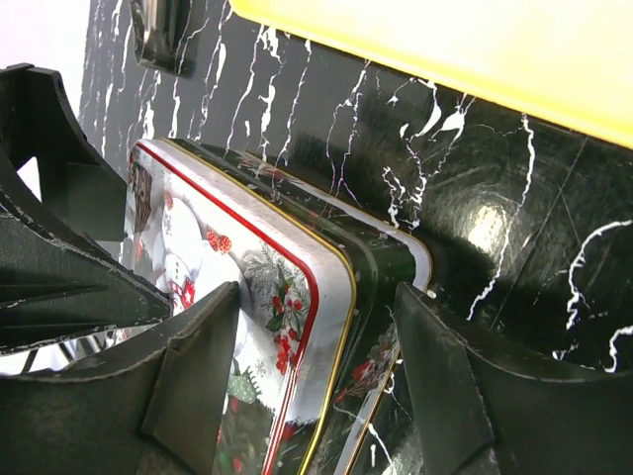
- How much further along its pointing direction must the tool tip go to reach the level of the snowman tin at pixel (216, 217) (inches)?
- 1.1 inches.
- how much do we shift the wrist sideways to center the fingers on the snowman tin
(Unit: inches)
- 1.6 inches left.
